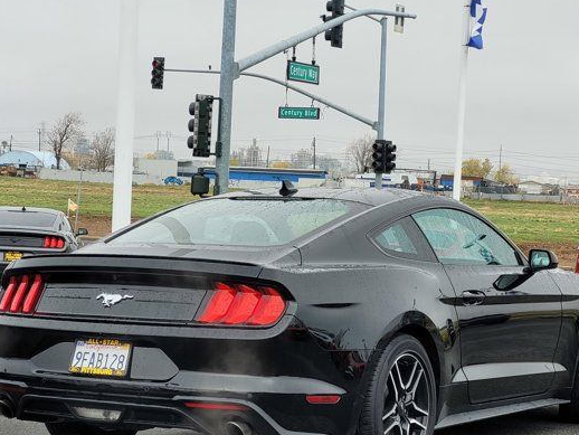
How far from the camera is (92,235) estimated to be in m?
41.6

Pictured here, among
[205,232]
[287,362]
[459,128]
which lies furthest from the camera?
[459,128]

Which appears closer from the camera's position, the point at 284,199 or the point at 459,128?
the point at 284,199

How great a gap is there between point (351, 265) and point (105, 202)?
67.4 m

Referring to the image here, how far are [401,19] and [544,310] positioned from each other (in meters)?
27.5

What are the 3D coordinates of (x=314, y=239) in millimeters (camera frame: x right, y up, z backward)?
(127, -113, -6182)

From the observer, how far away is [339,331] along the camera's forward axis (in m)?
5.77

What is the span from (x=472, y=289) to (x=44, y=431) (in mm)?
2714

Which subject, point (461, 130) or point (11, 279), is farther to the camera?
point (461, 130)

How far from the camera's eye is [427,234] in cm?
698

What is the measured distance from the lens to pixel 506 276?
24.5 ft

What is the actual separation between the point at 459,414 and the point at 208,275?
1948 millimetres

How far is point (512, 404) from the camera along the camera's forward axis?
24.4 ft

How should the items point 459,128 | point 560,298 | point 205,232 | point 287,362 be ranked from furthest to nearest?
1. point 459,128
2. point 560,298
3. point 205,232
4. point 287,362

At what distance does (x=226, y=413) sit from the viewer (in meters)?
5.49

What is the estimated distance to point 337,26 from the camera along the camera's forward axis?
32.2m

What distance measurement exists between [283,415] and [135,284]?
3.11ft

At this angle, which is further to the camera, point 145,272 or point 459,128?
point 459,128

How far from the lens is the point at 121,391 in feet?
18.5

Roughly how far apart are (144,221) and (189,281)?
1.50m

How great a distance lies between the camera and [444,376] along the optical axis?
6569mm

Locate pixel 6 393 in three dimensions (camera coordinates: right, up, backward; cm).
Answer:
(-138, -86, -600)

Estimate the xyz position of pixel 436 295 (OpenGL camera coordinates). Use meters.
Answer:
(0.79, -0.42, -6.57)
